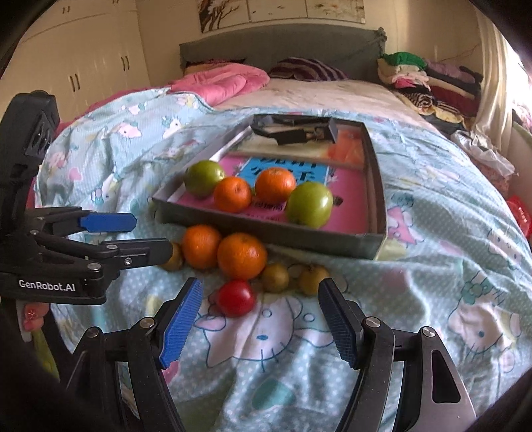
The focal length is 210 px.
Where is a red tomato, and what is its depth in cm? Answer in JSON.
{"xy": [236, 298], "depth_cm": 14.5}
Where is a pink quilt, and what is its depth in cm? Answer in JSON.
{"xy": [223, 83], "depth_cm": 74.0}
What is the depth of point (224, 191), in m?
0.192
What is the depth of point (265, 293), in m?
0.158
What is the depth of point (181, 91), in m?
0.561
